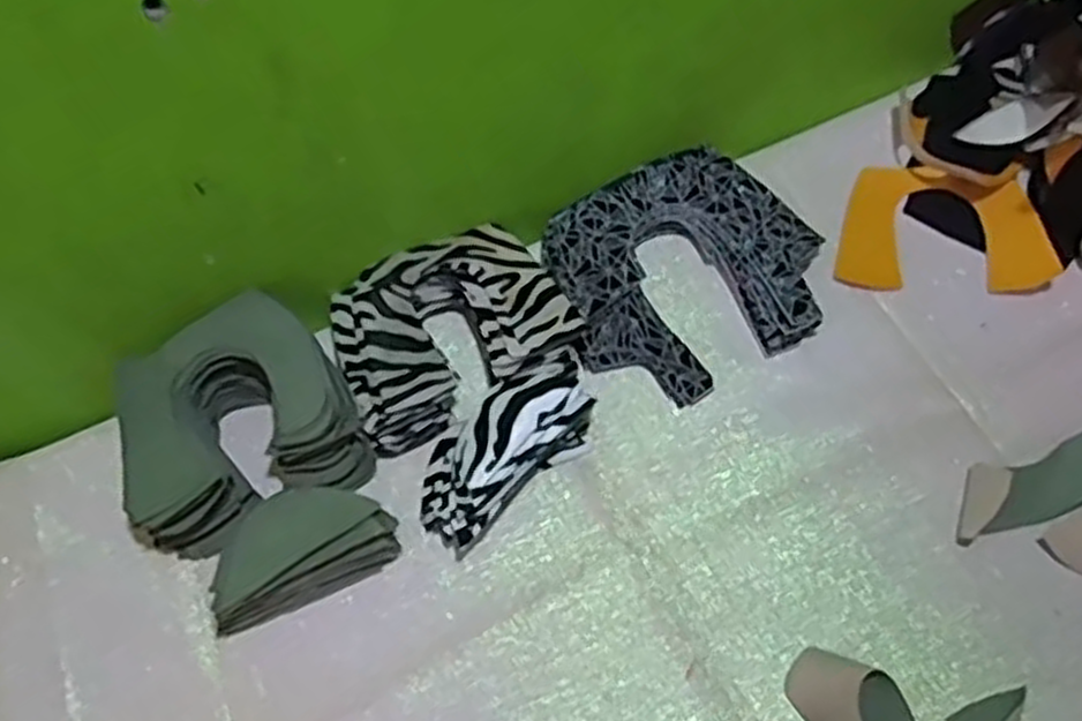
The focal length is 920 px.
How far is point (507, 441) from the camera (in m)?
0.607
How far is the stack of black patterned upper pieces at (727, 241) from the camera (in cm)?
70.0
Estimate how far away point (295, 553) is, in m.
0.585
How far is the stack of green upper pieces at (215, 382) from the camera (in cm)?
64.2
